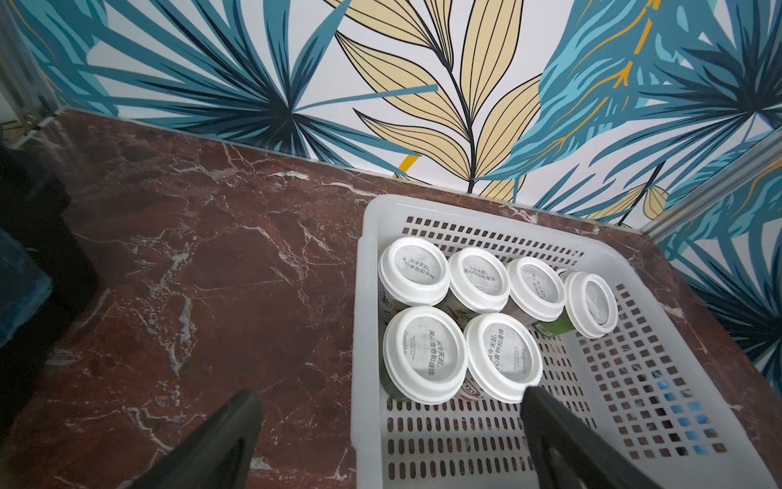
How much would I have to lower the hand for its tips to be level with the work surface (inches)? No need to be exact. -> 7 in
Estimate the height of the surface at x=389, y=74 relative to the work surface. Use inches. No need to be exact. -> 5 in
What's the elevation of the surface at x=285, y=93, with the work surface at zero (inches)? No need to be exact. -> 3 in
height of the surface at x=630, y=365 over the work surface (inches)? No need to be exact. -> 2 in
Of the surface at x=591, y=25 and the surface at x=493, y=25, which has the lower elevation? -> The surface at x=493, y=25
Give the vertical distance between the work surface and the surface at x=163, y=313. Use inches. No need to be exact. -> 0 in
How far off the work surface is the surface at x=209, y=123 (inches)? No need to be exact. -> 0 in
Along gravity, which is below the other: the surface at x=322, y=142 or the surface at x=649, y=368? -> The surface at x=322, y=142
